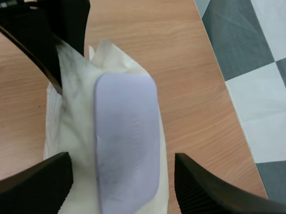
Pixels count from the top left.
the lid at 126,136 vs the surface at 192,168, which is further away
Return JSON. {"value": "lid at 126,136"}
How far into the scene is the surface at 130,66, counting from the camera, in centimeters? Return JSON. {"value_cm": 18.3}
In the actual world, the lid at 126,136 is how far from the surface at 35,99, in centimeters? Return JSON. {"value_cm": 13.9}
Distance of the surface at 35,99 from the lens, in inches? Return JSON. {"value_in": 8.4}
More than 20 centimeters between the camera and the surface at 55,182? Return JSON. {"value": false}
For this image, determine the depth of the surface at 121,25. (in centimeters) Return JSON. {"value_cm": 27.8}
